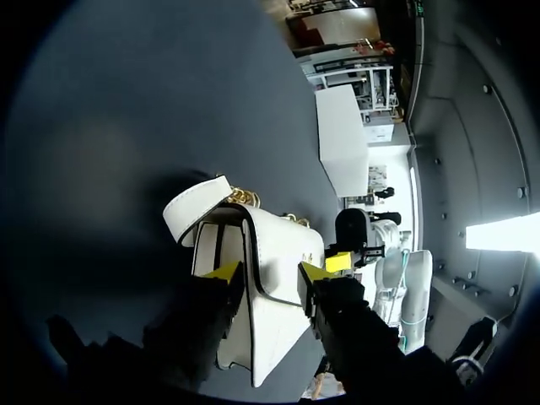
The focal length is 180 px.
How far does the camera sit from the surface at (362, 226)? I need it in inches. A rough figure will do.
Around 12 in
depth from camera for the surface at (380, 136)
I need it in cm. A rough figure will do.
Around 381 cm
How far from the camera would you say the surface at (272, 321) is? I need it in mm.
Around 116 mm
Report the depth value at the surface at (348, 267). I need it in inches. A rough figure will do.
Around 10 in
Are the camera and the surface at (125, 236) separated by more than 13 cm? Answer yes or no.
No
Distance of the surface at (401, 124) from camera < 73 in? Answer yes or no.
No
